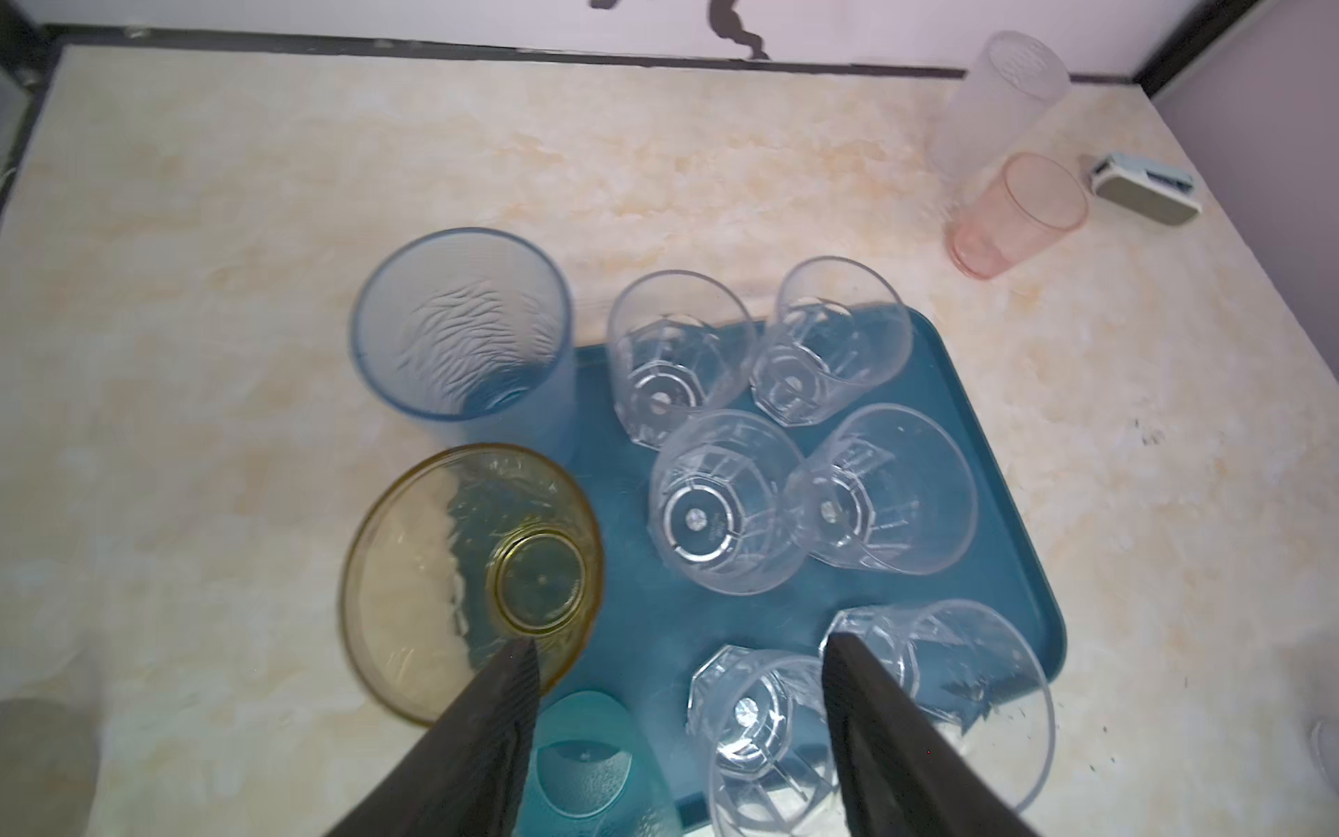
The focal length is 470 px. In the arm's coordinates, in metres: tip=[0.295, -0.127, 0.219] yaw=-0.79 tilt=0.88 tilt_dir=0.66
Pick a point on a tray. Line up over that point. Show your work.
Tray: at (662, 626)
Going straight down, the gripper lands at: (625, 634)
Offset right in the picture ~ 0.023 m
Offset up in the picture ~ 0.004 m
Picture right, in the arm's axes = (cos(yaw), sin(yaw)) = (cos(-0.79), sin(-0.79)) = (0.704, -0.710)
Picture up, in the arm's axes = (-sin(yaw), cos(yaw)) = (0.710, 0.704)
Move = offset right * picture right + offset up * picture up = 0.023 * (0.704, -0.710) + 0.004 * (0.710, 0.704) = (0.019, -0.014) m
New position = tip + move = (0.295, -0.127) + (0.019, -0.014) = (0.314, -0.141) m
Length of the move = sqrt(0.019**2 + (-0.014)**2) = 0.024 m
Lined up already (within 0.02 m)? 0.024 >= 0.02, so no
